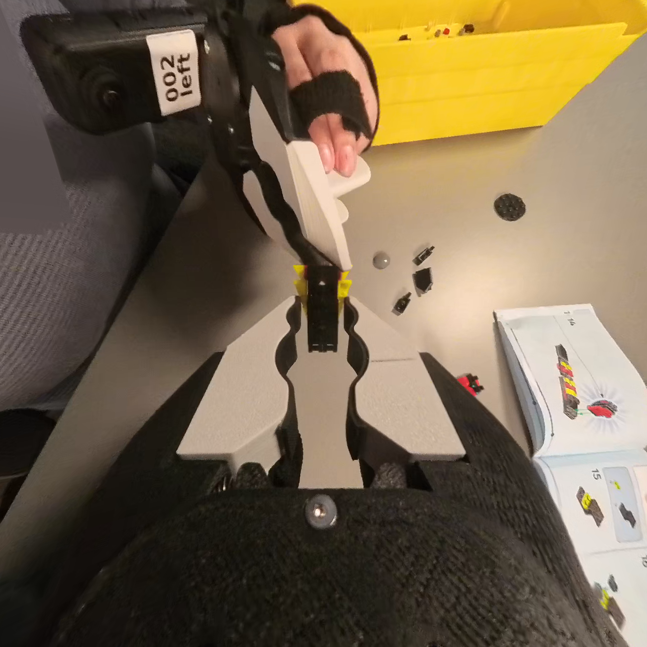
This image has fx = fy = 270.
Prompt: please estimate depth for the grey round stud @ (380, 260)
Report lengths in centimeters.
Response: ~26.9cm

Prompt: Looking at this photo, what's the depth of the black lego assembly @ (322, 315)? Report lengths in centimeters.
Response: ~13.9cm

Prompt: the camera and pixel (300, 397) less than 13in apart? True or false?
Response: True

